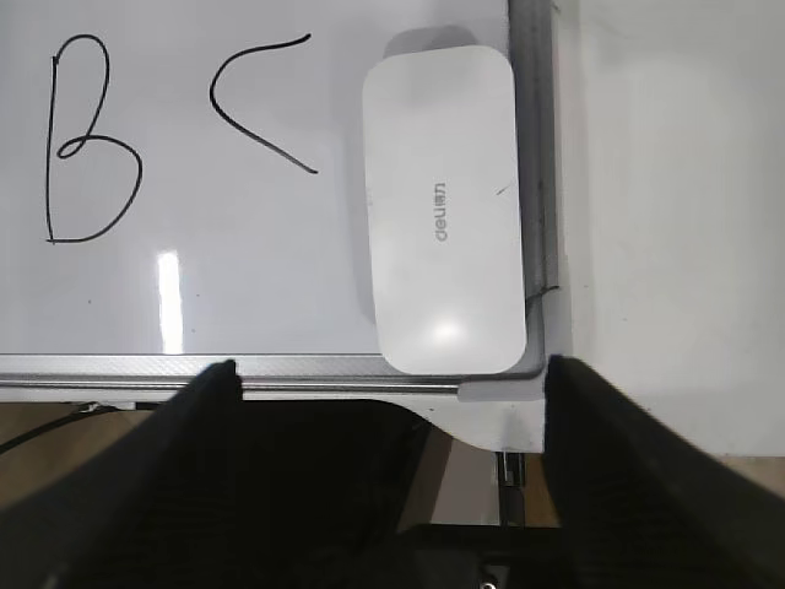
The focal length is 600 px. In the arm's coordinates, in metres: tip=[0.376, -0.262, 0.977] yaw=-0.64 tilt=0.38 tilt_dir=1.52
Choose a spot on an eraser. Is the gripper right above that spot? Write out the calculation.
Eraser: pixel (447, 209)
Where the gripper would land: (450, 300)
Error right in the picture ≈ -0.002 m
Error up in the picture ≈ 0.037 m
Picture right, in the arm's axes = (cos(yaw), sin(yaw)) = (cos(-0.64), sin(-0.64)) = (0.802, -0.597)
Picture up, in the arm's axes = (-sin(yaw), cos(yaw)) = (0.597, 0.802)
Move = error right × picture right + error up × picture up = -0.002 × (0.802, -0.597) + 0.037 × (0.597, 0.802) = (0.020, 0.031) m
Target = tip + move = (0.376, -0.262) + (0.020, 0.031) = (0.396, -0.231) m
Distance to move = √(0.020² + 0.031²) = 0.037 m
Lined up (within 0.02 m)? 0.037 ≥ 0.02, so no
